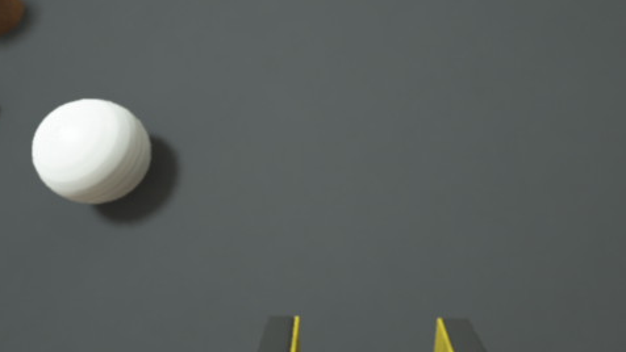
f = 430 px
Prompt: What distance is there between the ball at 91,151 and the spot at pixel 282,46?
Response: 11.3 centimeters.

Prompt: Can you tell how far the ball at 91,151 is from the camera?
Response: 18.2 centimeters.

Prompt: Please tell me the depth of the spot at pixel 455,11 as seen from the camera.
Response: 22.4 centimeters.

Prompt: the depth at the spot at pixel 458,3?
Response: 22.6 centimeters.

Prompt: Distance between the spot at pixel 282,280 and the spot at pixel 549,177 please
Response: 12.6 centimeters.

